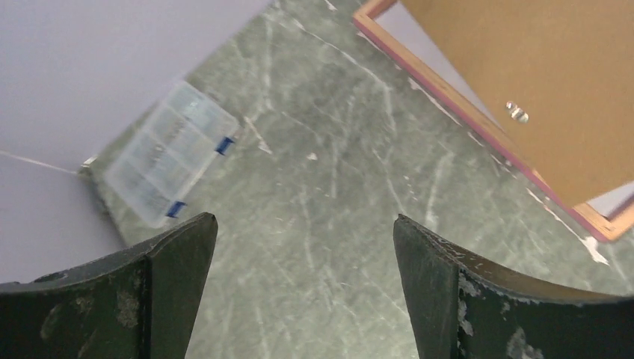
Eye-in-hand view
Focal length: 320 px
(1) depth from camera for the wood strip at <606, 229>
In mm, please. Tell me briefly.
Solution: The distance from the camera to the wood strip at <606, 229> is 351 millimetres.
